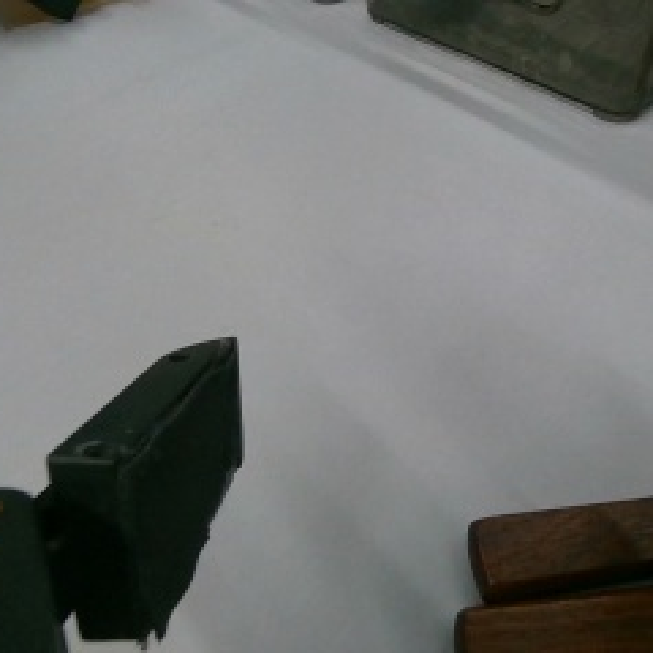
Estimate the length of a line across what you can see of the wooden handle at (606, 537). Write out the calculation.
True size ≈ 1.4 cm
Endpoints: (602, 504), (613, 580)
Apparent size = sqrt((613 - 602)^2 + (580 - 504)^2) = 77 px
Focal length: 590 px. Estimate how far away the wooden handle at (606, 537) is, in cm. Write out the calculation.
Depth = focal length * true size / apparent size = 590 * 1.4 / 77 = 10.7 cm
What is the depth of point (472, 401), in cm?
15.0
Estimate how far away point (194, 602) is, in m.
0.125
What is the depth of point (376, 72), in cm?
25.6
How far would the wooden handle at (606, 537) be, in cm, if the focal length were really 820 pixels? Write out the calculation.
Depth = focal length * true size / apparent size = 820 * 1.4 / 77 = 14.9 cm
